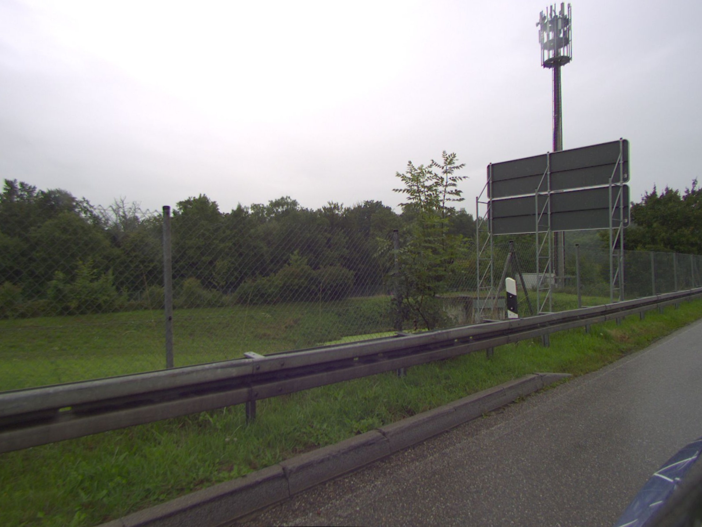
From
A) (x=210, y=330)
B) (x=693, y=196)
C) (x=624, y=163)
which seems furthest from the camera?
(x=210, y=330)

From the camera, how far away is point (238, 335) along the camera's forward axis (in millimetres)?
40589

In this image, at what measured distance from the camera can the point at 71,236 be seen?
49284mm

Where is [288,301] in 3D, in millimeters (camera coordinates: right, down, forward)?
(-7270, 4189, 50039)

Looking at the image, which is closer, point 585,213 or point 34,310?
point 585,213

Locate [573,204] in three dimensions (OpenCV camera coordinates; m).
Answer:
(7.20, -1.85, 14.77)

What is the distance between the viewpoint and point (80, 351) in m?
30.4

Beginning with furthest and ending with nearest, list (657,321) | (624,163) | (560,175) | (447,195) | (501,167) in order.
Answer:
(501,167) → (560,175) → (624,163) → (657,321) → (447,195)

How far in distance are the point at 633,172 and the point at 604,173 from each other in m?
0.75

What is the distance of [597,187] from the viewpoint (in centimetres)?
1431

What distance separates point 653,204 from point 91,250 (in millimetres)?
59213

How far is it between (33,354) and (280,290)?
2519 centimetres

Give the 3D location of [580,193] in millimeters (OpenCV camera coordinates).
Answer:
(7356, -2173, 14628)

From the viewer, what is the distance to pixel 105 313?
3667 cm

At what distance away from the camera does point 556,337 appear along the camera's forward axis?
8392 mm

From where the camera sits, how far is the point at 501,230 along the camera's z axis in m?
17.1

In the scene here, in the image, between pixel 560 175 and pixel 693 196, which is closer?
pixel 560 175

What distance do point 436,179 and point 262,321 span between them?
132 ft

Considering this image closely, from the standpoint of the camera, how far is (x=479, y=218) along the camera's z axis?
1589cm

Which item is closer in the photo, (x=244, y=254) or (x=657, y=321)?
(x=657, y=321)

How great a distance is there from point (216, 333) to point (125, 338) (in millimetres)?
7875

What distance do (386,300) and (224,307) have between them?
41.4 meters

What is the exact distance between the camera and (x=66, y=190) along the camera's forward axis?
62031 mm
